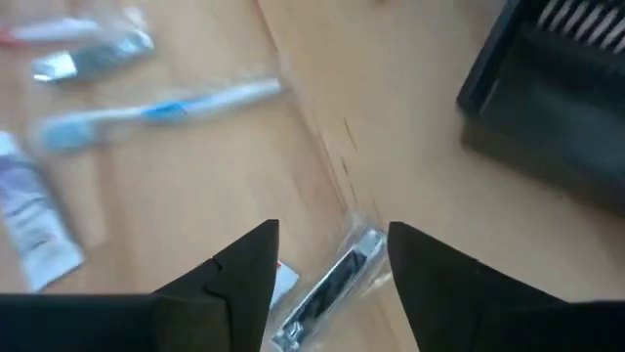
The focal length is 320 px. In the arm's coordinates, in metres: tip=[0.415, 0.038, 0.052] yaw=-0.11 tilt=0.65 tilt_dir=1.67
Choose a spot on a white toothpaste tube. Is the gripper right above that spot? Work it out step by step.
White toothpaste tube: at (46, 247)
Where the gripper would land: (348, 245)
Error right in the image ≈ -0.178 m
Error up in the image ≈ -0.001 m
Image right, in the arm's axes = (cos(yaw), sin(yaw)) = (cos(-0.11), sin(-0.11)) = (0.994, -0.110)
Image up, in the arm's axes = (-sin(yaw), cos(yaw)) = (0.110, 0.994)
Move = error right · image right + error up · image up = -0.178 · (0.994, -0.110) + (-0.001) · (0.110, 0.994) = (-0.177, 0.019) m
New position = tip + move = (0.415, 0.038) + (-0.177, 0.019) = (0.238, 0.057) m
Distance to move = √((-0.177)² + 0.019²) = 0.178 m
Lined up (within 0.02 m)? 0.178 ≥ 0.02, so no
